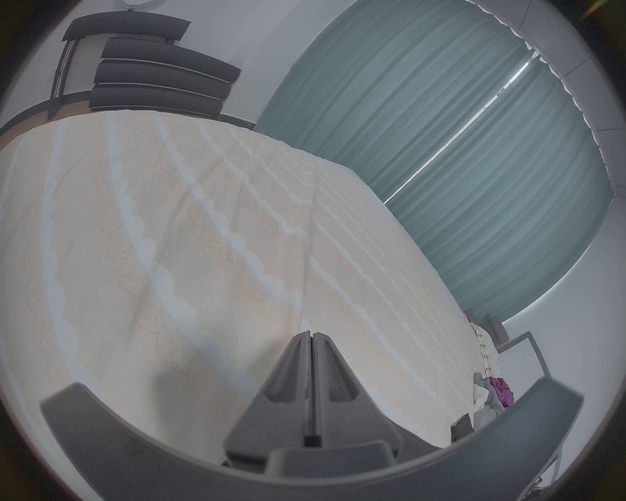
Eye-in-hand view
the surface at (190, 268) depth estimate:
0.11m
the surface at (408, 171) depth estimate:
1.15m
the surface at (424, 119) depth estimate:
0.96m
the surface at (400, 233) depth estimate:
0.80m
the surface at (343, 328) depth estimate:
0.17m
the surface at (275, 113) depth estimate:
1.58m
